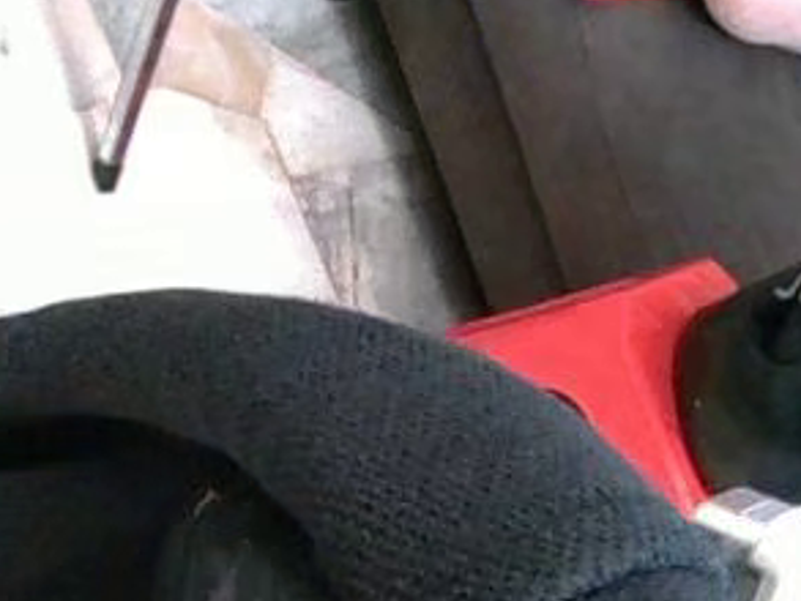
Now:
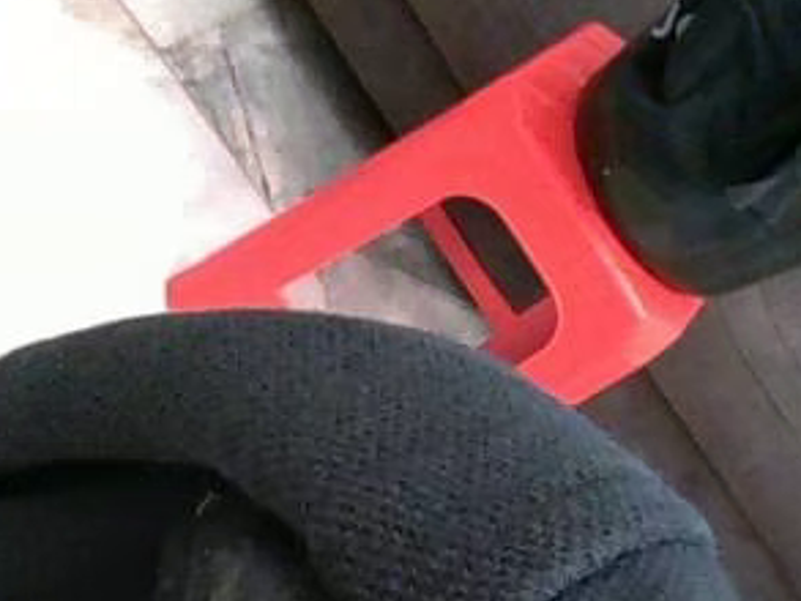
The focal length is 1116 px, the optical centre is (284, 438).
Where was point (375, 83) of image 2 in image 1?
[483, 257]
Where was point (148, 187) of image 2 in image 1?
hidden
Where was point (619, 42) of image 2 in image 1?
[731, 284]
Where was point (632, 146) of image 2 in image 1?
[731, 389]
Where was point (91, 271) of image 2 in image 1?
hidden
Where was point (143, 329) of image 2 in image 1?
on the gripper
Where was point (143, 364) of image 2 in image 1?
on the gripper
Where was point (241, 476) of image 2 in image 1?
on the gripper
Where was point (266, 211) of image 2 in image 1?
hidden
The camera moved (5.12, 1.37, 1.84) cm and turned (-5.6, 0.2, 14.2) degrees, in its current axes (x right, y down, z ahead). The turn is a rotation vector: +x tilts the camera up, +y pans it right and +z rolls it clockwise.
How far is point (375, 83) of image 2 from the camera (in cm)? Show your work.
Match in image 1: (483, 257)
Lens distortion: small
Without the rotation = (483, 257) rotated by (5.6, -0.2, -14.2) degrees = (418, 100)
Shift in x = 418 - 375 = 43 px
Pixels from centre = 418 - 284 = 134 px
Depth = (focal length · move right - pixels from centre · move ahead) / shift = (1116 · 5.12 - 134 · 1.84) / 43 = (5713.92 - 246.56) / 43 = 5467.36 / 43 = 127.1 cm
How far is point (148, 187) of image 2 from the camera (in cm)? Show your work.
Match in image 1: hidden, so can't triangulate
Depth ≈ 114.4 cm
